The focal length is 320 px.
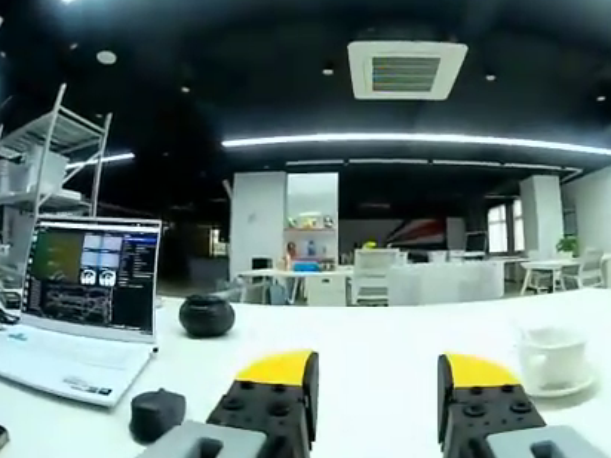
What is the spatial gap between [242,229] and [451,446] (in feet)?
18.950

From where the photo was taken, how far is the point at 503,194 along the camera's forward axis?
16.640 feet

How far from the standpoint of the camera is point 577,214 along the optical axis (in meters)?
4.625

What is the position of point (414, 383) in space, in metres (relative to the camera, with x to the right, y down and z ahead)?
(0.146, 0.226, 0.394)

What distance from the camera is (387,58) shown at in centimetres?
215.6

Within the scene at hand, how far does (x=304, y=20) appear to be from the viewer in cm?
199.5

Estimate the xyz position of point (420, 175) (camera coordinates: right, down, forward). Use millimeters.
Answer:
(2043, -956, 5290)

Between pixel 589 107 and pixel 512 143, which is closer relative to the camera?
pixel 589 107

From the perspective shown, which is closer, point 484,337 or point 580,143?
point 484,337

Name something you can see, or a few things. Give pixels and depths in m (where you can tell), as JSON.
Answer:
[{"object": "open laptop", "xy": [77, 309]}, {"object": "dark rounded pot", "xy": [206, 314], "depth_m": 0.666}, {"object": "white cup", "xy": [552, 356], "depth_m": 0.254}]

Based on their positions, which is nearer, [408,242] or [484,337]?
[484,337]

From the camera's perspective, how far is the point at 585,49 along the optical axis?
1.548 metres

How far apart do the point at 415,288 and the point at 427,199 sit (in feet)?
14.827

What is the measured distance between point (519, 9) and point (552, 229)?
193.75 inches

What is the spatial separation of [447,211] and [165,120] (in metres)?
4.758

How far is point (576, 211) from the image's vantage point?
184.13 inches

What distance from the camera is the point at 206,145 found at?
14.748 feet

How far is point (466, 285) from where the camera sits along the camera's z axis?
1.089 metres
